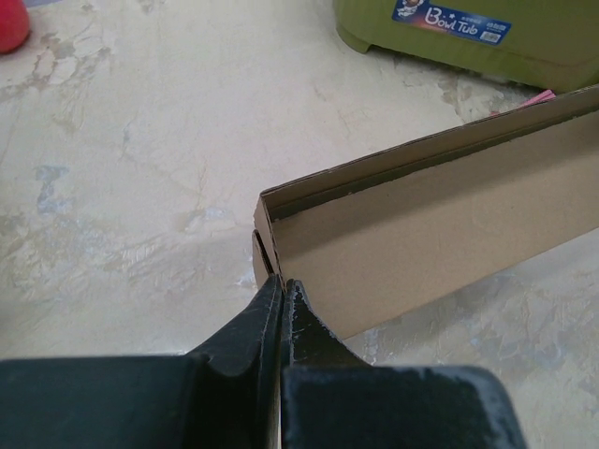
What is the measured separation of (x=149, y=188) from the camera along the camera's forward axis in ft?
1.209

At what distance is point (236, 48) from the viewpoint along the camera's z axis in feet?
1.468

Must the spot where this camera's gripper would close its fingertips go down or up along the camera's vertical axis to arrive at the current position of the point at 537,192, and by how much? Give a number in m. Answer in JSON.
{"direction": "up", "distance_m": 0.048}

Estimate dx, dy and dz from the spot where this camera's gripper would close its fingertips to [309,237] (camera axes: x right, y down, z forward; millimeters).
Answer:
(11, -19, 77)

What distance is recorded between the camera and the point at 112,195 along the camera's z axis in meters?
0.362

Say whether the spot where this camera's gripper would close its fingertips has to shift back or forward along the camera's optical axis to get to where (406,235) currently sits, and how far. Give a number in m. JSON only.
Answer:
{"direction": "forward", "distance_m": 0.081}

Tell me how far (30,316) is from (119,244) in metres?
0.093

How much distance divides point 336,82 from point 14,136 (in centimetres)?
35.7

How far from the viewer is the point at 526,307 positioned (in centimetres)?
35.4

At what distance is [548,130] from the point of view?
0.856ft

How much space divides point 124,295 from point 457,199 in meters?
0.290

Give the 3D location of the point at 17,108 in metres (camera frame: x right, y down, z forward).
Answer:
(-0.313, -0.130, 0.392)

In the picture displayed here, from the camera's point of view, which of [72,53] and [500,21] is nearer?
[500,21]

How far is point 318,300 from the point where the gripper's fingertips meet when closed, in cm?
6.7

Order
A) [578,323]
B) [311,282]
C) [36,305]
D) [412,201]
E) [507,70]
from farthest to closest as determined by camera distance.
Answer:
[507,70]
[578,323]
[36,305]
[412,201]
[311,282]

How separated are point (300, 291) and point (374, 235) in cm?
11.2

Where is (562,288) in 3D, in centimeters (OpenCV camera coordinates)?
(25.9, 6.2, 36.4)

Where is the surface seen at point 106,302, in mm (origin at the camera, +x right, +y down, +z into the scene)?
(-178, 67, 324)

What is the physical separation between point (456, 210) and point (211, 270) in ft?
0.724

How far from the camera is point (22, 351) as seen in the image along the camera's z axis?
0.304 m

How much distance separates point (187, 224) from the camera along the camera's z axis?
0.358 metres

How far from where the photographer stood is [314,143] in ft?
1.327

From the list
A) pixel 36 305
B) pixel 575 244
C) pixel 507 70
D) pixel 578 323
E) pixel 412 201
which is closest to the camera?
pixel 412 201

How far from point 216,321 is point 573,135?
318 millimetres

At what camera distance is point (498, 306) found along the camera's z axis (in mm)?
352

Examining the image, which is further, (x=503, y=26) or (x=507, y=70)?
(x=507, y=70)

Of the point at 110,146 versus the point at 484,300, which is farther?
the point at 110,146
